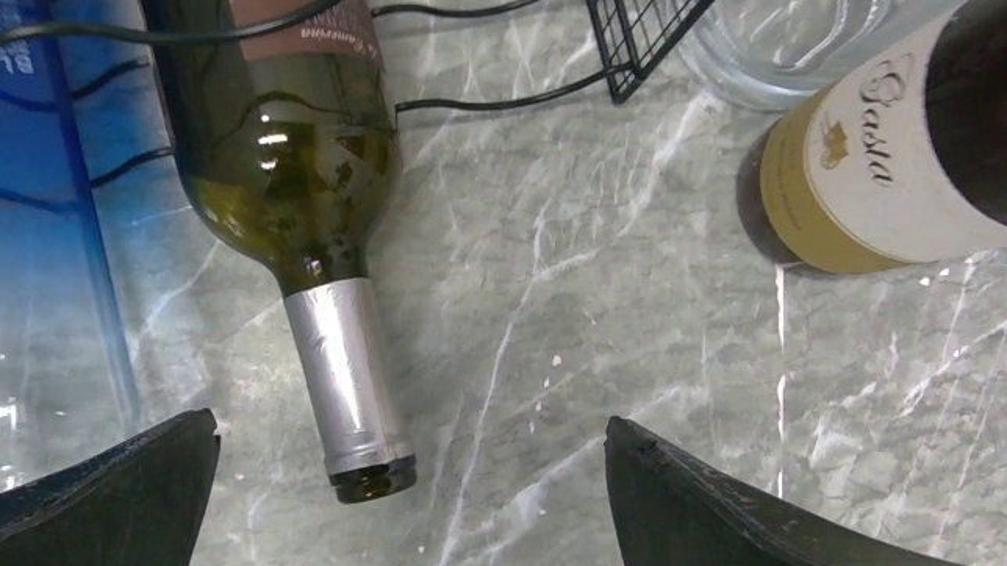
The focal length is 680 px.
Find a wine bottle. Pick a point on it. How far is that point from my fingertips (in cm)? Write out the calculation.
Where the fingertips would meet: pixel (408, 431), depth ≈ 14.9 cm
Wine bottle: pixel (928, 166), depth ≈ 19.2 cm
Ahead = object depth − fingertip depth = 19.2 − 14.9 = 4.3 cm
Right of the fingertips ≈ 14.7 cm
Down from the fingertips ≈ -7.1 cm
Total distance = √(ahead² + right² + down²) = √(4.3² + 14.7² + (-7.1)²) = 16.9 cm
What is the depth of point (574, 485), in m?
0.282
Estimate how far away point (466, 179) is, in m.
0.282
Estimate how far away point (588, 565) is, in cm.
28.2
